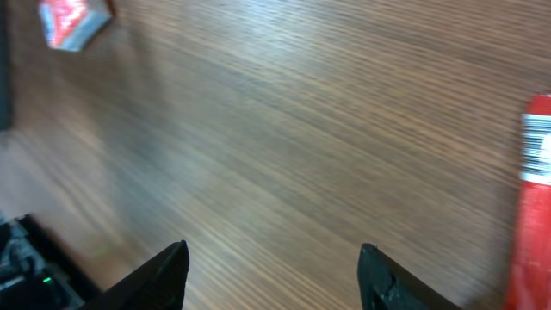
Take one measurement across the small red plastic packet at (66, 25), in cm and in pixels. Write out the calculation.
Actual size ~ 6.2 cm
Endpoints: (43, 25), (102, 25)
Apparent size = 102 - 43 = 59 px
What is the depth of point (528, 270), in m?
0.146
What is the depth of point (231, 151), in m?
0.235
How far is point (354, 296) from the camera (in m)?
0.204
